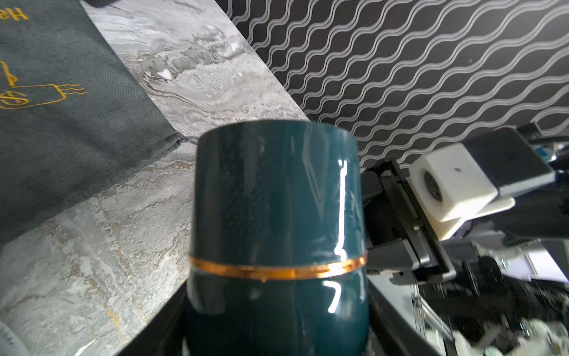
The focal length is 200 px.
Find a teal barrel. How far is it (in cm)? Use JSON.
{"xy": [277, 209], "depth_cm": 5.8}
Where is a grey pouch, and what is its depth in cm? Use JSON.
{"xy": [62, 123], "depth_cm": 21.6}
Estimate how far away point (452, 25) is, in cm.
43.0
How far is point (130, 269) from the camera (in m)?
0.212
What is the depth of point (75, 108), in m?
0.229
